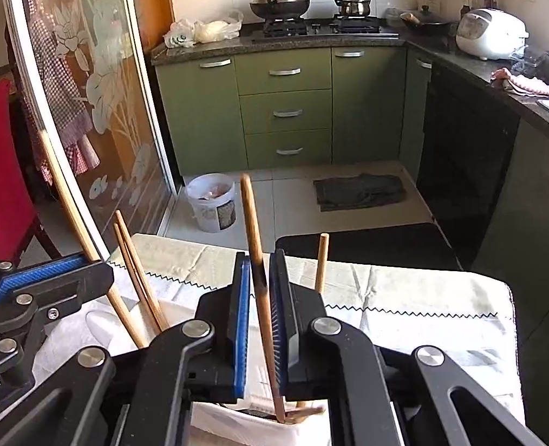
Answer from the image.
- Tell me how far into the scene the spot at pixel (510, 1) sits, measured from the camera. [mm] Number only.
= 1042
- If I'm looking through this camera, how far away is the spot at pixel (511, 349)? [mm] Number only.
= 311
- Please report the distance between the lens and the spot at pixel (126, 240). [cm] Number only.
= 20.8
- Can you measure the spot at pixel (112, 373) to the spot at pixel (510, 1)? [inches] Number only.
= 74.2
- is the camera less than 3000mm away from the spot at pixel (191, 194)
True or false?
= true
